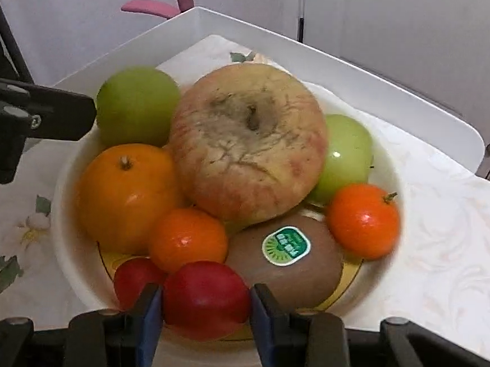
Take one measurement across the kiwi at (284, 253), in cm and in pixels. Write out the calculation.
True span ≈ 5.2 cm
Opposite edges: (245, 229), (337, 286)
Apparent span = sqrt((337 - 245)^2 + (286 - 229)^2) = 108 px
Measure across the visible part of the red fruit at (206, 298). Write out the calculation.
True span ≈ 2.6 cm
Opposite edges: (206, 261), (206, 340)
Apparent span = 340 - 261 = 79 px
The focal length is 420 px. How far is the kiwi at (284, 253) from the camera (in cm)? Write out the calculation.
Depth = focal length * true span / apparent span = 420 * 5.2 / 108 = 20.2 cm
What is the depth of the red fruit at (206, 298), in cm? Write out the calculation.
Depth = focal length * true span / apparent span = 420 * 2.6 / 79 = 13.8 cm
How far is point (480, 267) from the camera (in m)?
0.21
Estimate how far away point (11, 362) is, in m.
0.07
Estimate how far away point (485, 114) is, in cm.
100.5
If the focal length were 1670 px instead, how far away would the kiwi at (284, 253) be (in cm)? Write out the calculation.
Depth = focal length * true span / apparent span = 1670 * 5.2 / 108 = 80.4 cm
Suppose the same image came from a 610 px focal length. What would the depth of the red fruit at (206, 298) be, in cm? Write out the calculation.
Depth = focal length * true span / apparent span = 610 * 2.6 / 79 = 20.1 cm
